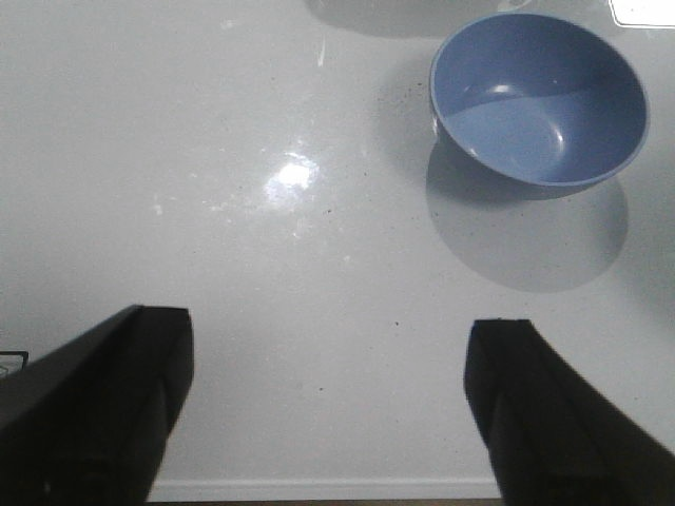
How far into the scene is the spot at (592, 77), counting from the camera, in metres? 0.355 metres
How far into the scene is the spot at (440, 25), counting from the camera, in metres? 0.422 metres
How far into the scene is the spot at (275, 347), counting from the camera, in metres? 0.305 metres
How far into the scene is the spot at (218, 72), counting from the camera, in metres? 0.391 metres
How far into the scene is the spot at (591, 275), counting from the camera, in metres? 0.331 metres
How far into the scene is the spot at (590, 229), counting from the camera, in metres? 0.345 metres
